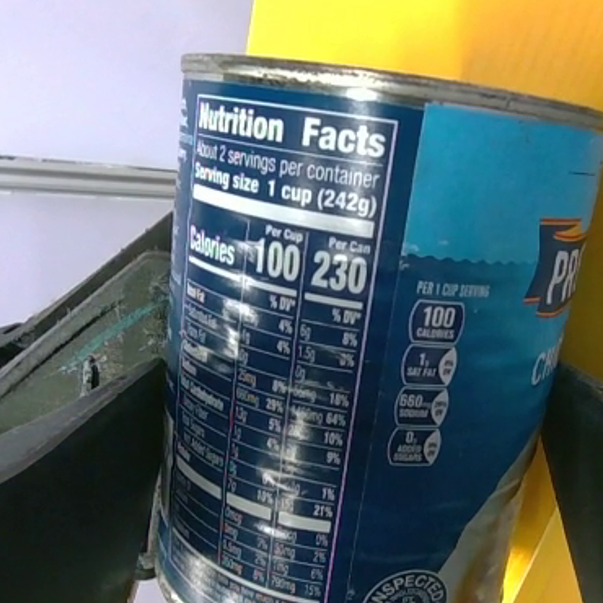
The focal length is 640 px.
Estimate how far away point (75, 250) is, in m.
0.77
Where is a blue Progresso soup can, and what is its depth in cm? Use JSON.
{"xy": [380, 230], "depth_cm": 9.4}
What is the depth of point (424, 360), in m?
0.10
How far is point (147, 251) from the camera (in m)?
0.15
